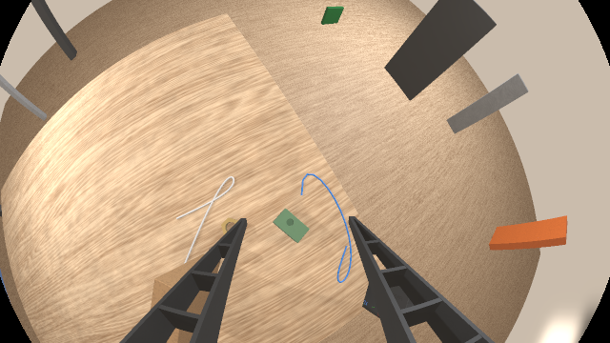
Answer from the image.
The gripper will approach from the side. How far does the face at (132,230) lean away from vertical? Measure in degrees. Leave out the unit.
90

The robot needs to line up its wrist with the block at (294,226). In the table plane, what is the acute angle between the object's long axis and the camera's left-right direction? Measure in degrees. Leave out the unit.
40

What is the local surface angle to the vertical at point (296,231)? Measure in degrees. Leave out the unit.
89

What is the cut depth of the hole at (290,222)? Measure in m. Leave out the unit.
0.01

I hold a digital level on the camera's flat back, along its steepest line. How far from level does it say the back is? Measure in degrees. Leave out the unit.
19

